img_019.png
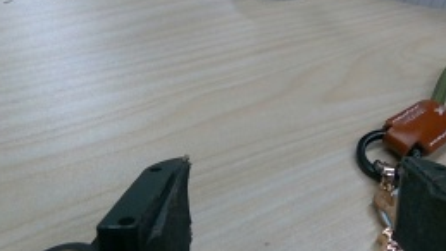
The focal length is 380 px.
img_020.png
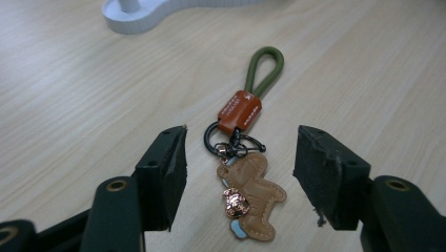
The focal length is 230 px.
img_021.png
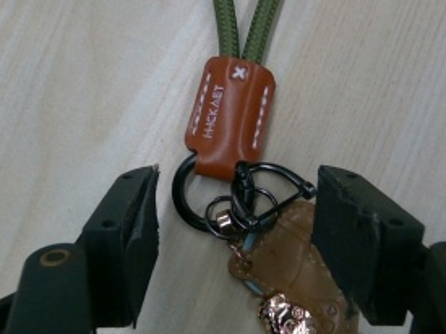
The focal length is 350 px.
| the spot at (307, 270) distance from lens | 4.4 inches. |
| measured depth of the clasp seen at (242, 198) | 4.5 inches. |
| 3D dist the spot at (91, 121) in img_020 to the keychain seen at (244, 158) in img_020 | 5.0 inches. |
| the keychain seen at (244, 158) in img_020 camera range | 6.3 inches. |
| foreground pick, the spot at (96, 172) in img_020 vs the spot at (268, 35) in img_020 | The spot at (96, 172) in img_020. |
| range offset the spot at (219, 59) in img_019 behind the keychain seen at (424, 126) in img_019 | 2.1 inches. |
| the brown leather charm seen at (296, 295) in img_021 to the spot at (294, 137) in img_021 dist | 2.1 inches. |
